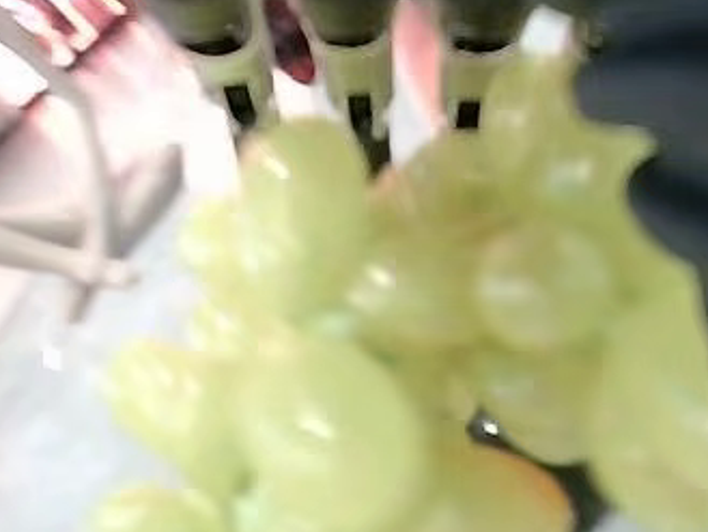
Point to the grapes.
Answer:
(351,449)

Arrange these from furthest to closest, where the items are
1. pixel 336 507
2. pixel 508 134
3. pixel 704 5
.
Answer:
1. pixel 508 134
2. pixel 336 507
3. pixel 704 5

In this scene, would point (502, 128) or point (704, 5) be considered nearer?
point (704, 5)

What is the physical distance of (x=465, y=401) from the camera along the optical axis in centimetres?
10.9

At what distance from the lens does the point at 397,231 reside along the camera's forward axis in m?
0.11

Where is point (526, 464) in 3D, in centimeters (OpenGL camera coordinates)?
(3.0, -3.4, -10.9)

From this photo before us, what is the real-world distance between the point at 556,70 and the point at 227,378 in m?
0.07

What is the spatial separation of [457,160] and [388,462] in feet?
0.18

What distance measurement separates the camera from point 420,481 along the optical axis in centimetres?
9.5

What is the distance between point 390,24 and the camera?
118mm

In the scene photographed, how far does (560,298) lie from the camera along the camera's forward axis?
0.10 meters

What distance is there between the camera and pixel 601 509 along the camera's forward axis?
0.476 ft

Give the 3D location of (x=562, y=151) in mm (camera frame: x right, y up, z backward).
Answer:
(33, 18, -107)

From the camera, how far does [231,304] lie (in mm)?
113

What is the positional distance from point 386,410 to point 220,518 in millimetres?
37

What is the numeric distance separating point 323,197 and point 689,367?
0.06m

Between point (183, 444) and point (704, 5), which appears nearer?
point (704, 5)

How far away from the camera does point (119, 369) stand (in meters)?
0.12
